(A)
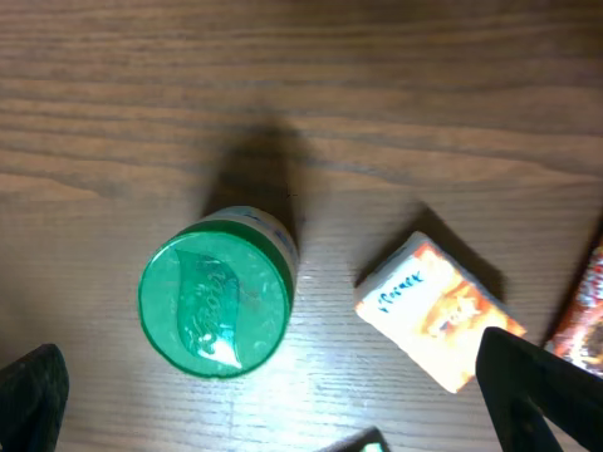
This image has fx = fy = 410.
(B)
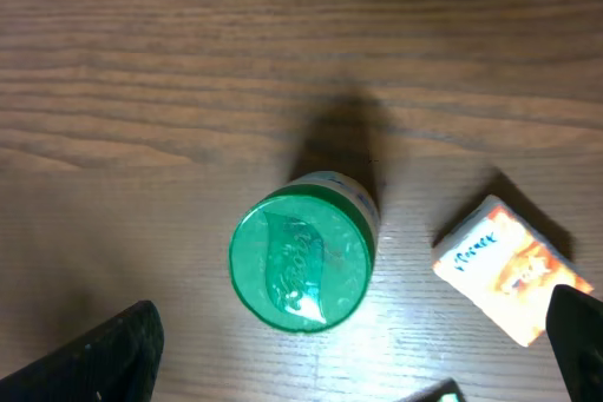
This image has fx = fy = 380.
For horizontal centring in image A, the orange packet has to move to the left.
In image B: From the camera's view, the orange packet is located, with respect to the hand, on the right.
